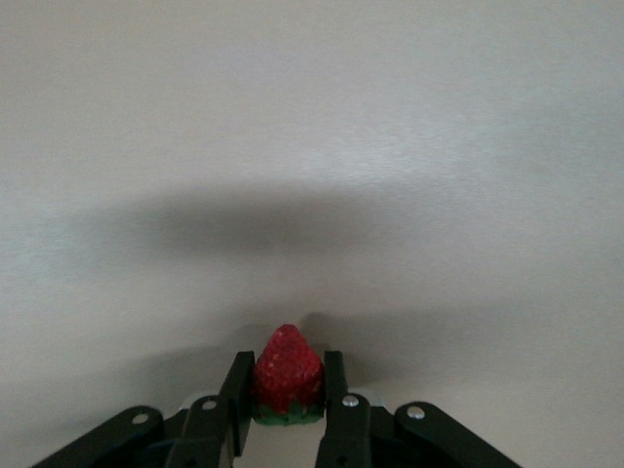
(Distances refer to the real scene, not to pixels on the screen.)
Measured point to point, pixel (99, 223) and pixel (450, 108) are 6.0 inches apart.
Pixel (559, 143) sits 6.0 inches from the camera.
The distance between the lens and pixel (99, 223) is 6.2 inches.
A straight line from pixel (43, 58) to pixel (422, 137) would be 6.2 inches long.
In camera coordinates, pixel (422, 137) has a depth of 6.0 inches.
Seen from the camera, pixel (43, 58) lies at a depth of 6.0 inches.
